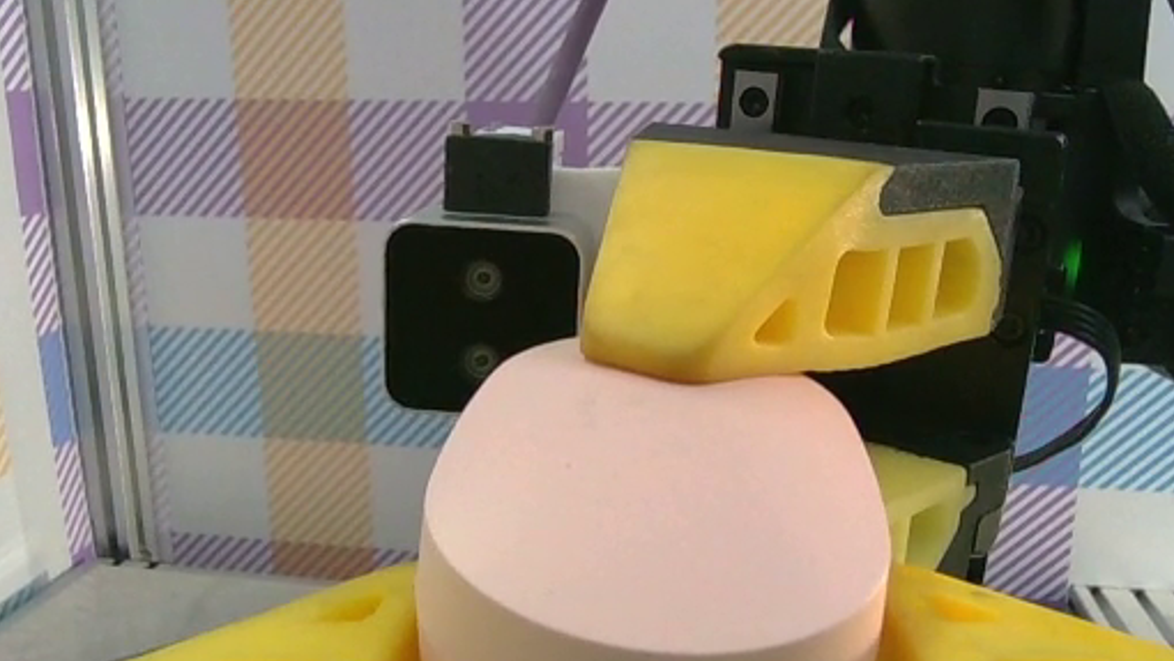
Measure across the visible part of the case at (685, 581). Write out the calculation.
Actual span ≈ 3.7 cm
Edges: (415, 581), (887, 581)
Span in the image = 887 − 415 = 472 px
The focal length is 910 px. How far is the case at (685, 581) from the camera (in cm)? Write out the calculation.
Distance = focal length × actual span ÷ span in the image = 910 × 3.7 ÷ 472 = 7.1 cm
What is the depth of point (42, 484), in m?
0.664
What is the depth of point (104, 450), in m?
0.703
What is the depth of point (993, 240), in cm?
12.5
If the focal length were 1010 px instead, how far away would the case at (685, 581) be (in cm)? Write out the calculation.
Distance = focal length × actual span ÷ span in the image = 1010 × 3.7 ÷ 472 = 7.9 cm
